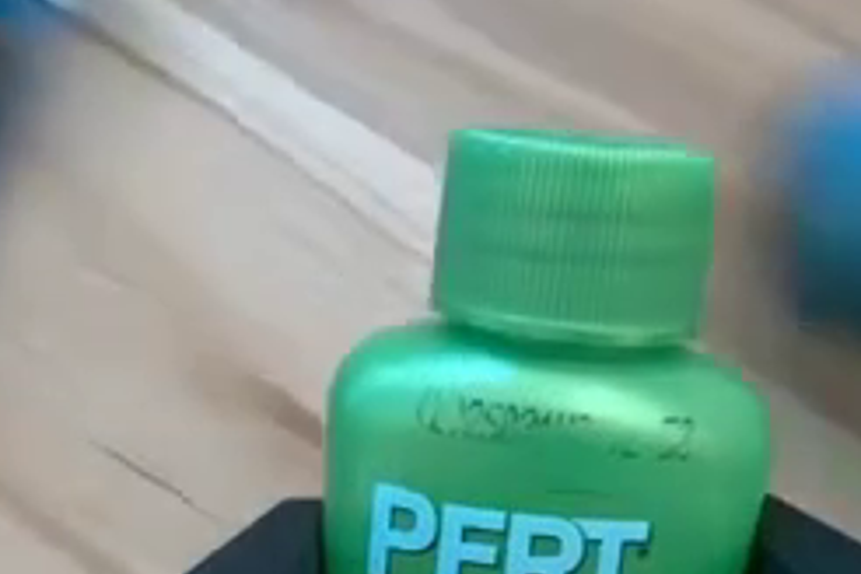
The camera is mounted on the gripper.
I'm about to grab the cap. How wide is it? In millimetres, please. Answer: 21
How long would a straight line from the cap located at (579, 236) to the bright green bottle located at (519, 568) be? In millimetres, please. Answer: 25
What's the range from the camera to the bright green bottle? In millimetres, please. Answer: 84
